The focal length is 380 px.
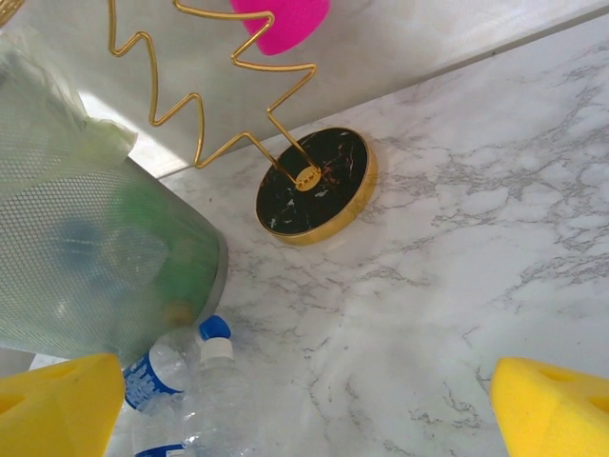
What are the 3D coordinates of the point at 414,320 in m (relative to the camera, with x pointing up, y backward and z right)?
(-0.072, -0.305, 0.090)

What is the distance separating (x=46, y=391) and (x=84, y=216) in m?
0.284

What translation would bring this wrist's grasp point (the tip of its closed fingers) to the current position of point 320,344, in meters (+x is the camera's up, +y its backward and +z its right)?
(-0.067, -0.248, 0.014)

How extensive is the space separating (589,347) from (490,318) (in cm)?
5.9

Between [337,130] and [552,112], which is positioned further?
[337,130]

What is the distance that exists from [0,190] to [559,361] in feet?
1.302

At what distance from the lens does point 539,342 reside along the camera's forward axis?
0.823 feet

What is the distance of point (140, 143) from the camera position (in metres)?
0.634

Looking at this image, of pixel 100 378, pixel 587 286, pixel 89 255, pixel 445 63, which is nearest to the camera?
pixel 100 378

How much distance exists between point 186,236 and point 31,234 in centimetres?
15.5

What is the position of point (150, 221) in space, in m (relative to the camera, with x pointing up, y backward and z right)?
(0.010, -0.379, -0.156)

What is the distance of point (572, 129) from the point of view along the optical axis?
1.026 ft

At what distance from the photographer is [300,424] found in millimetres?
313

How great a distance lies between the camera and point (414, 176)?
0.379m

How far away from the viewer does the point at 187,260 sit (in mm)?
412

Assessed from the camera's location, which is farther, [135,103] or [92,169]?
[135,103]

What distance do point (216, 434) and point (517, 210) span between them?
30.8cm

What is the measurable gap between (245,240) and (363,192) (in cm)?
17.0

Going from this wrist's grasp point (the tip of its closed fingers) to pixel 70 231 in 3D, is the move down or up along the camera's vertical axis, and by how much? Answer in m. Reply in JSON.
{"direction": "up", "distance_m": 0.036}

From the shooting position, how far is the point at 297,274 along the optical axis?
0.398m

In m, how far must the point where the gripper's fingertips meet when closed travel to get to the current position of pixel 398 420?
0.218

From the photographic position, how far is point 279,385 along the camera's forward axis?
0.342 m

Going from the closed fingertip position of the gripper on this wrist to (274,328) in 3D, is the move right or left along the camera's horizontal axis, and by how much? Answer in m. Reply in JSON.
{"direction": "left", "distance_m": 0.031}

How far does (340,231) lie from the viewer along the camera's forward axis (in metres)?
0.395

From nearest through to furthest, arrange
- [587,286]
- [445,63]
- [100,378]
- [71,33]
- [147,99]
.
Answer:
[100,378] → [587,286] → [445,63] → [71,33] → [147,99]

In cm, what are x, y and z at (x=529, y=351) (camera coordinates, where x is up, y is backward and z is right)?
(-8.1, -25.1, 15.2)

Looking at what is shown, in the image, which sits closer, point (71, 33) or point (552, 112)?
point (552, 112)
